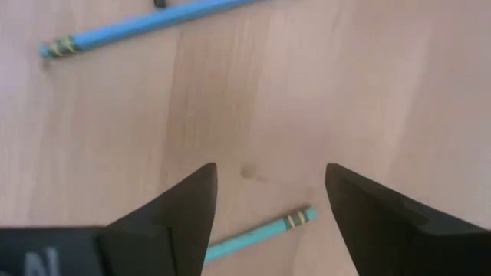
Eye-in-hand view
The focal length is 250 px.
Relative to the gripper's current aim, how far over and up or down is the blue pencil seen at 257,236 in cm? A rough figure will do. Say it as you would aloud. zero centimetres left, six centimetres down
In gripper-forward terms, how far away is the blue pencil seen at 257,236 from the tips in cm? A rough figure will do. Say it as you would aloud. three centimetres
